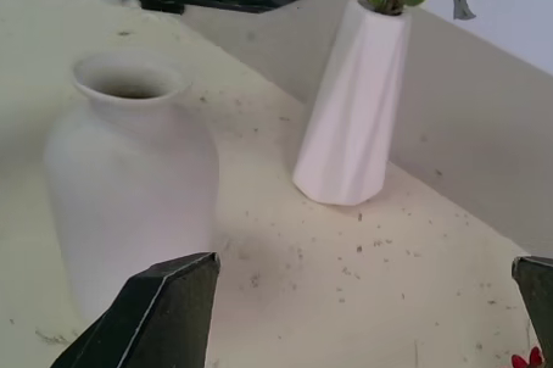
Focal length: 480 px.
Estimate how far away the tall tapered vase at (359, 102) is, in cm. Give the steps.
Physical span ≈ 14.0 cm
Edges: (330, 204), (385, 15)
Apparent span = √((385 - 330)² + (204 - 15)²) = 197 px
Distance from the camera = focal length × physical span / apparent span = 480 × 14.0 / 197 = 34.1 cm
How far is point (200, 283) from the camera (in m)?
0.091
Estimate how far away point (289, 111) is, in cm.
47.0
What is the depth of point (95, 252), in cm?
22.2
